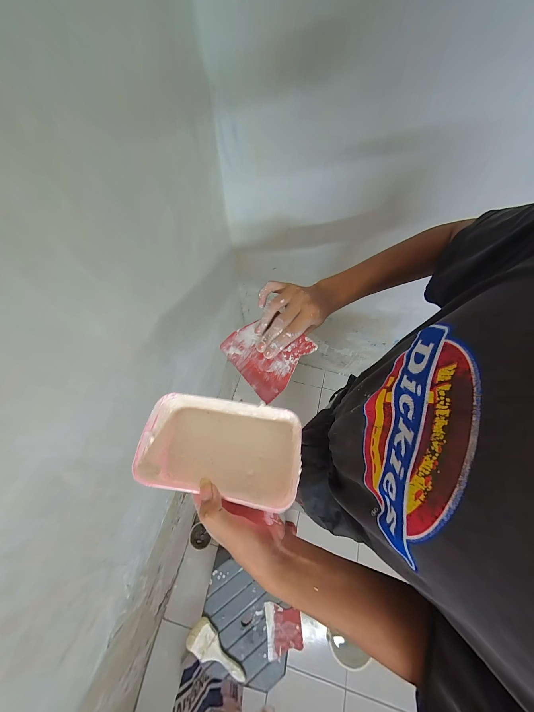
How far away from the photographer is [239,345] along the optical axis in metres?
0.365

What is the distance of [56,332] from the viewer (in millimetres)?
282

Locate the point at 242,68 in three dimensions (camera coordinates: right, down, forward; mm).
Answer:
(-41, -474, 389)

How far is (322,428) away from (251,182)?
25.01 inches

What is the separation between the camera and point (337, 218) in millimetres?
631

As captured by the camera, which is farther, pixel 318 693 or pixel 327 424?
pixel 318 693

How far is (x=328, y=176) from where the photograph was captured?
1.734 feet

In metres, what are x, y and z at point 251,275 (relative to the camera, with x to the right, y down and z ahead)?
(-0.061, -0.312, 0.921)

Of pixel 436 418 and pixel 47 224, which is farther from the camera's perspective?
pixel 47 224

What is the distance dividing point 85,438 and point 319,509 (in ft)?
1.469

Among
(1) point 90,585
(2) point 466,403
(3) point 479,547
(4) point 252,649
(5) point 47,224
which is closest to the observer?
(3) point 479,547

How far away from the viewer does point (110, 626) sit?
59.2 cm

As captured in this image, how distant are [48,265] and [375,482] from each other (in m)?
0.419

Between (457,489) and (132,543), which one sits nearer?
(457,489)

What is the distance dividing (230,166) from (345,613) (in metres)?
0.849

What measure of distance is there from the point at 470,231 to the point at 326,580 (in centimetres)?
47.0

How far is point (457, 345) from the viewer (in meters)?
0.199

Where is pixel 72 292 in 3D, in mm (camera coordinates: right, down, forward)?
(-239, -77, 289)

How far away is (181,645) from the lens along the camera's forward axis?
1001 mm

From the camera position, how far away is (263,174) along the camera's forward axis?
590mm

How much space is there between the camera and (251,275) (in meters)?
0.916

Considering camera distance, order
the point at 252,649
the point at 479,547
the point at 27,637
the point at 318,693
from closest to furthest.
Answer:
the point at 479,547
the point at 27,637
the point at 252,649
the point at 318,693

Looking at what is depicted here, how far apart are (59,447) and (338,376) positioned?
137.9cm
